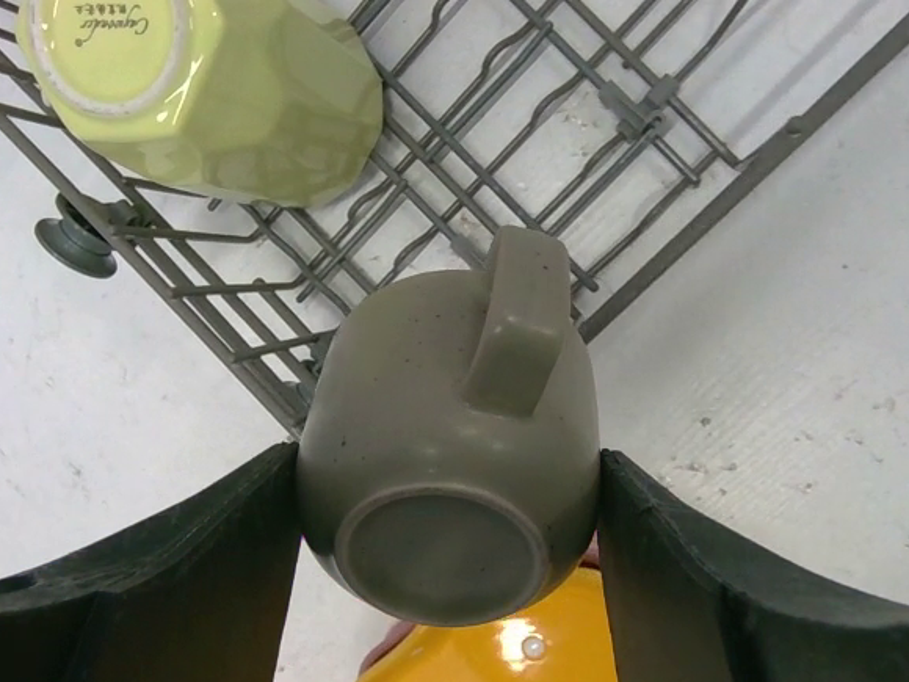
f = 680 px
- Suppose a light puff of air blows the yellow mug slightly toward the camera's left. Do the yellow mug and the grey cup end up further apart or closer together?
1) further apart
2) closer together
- 1)
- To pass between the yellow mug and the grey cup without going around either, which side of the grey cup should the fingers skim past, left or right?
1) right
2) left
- 2)
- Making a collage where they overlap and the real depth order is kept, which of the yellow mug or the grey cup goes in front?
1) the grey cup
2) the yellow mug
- 1)
